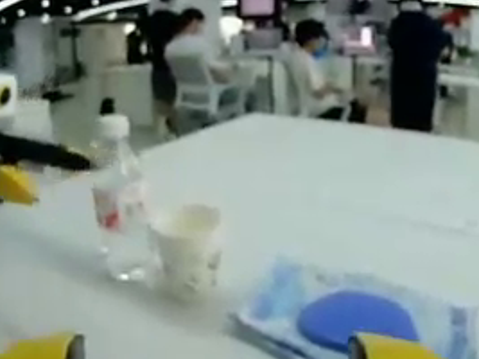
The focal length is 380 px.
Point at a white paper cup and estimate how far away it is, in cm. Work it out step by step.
Location: (191, 280)
Opposite edges: (184, 207), (197, 296)
Apparent span = sqrt((197 - 184)^2 + (296 - 207)^2) = 90 px
True span ≈ 9.1 cm
Distance from the camera = focal length * true span / apparent span = 380 * 9.1 / 90 = 38.4 cm
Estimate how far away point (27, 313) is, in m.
0.342
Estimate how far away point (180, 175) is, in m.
0.743
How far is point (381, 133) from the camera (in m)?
1.009
